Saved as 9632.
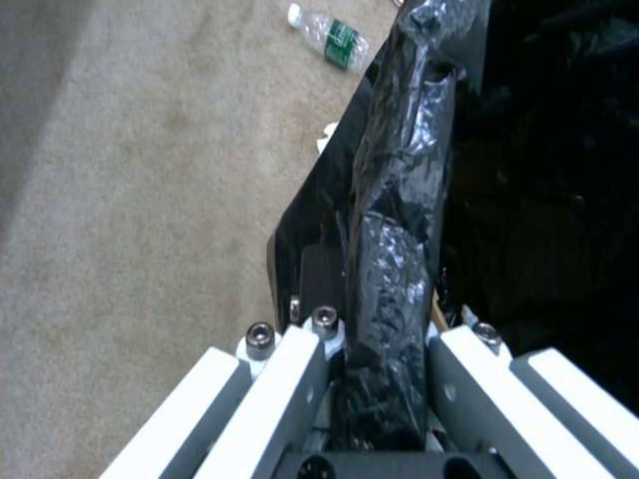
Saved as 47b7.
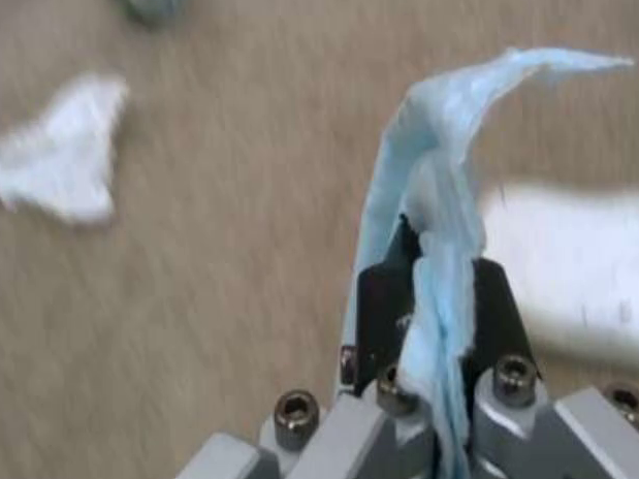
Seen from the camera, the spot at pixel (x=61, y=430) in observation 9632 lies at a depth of 39.6 cm.
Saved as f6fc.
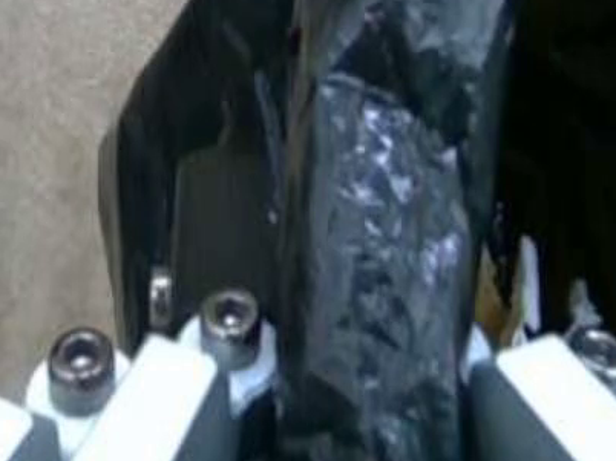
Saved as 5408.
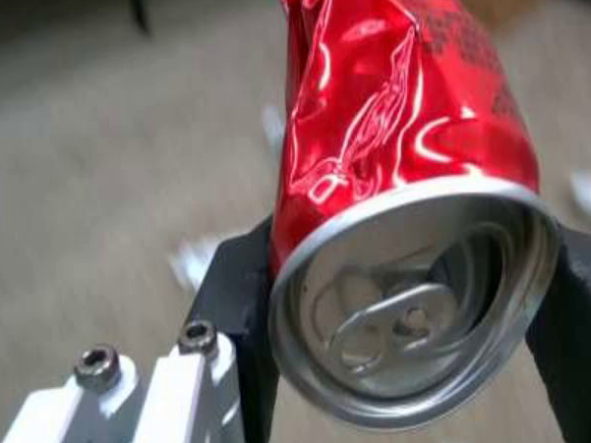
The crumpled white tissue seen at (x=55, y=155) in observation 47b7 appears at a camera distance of 38.3 cm.
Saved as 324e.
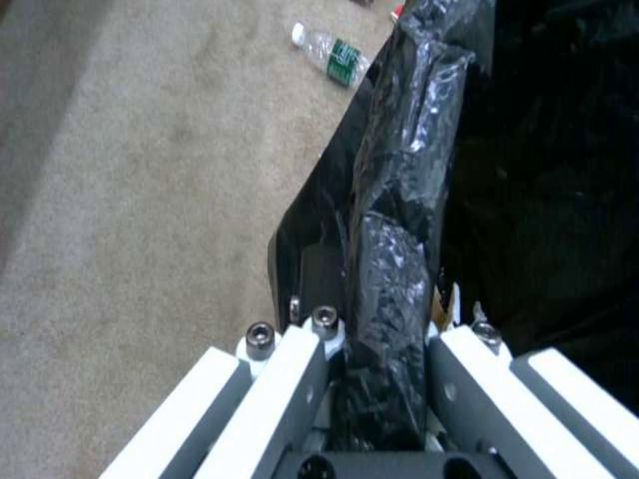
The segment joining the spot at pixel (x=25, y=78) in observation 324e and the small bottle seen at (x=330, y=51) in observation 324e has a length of 53.4 cm.
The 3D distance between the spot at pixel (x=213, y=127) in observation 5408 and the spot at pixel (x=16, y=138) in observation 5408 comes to 29.3 cm.
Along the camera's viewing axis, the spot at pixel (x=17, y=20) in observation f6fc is 52.5 cm out.
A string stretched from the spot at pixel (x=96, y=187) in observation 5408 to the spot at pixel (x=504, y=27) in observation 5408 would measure 94.1 cm.
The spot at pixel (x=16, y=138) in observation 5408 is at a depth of 79.3 cm.
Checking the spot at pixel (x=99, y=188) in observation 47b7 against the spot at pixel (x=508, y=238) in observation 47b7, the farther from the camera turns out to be the spot at pixel (x=99, y=188) in observation 47b7.
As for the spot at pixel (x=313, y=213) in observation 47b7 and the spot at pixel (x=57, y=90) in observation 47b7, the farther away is the spot at pixel (x=57, y=90) in observation 47b7.
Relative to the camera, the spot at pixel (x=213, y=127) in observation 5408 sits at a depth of 81.7 cm.
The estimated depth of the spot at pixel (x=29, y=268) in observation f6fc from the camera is 49.0 cm.
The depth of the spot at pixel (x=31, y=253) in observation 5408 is 64.3 cm.
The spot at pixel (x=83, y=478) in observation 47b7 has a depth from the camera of 26.9 cm.
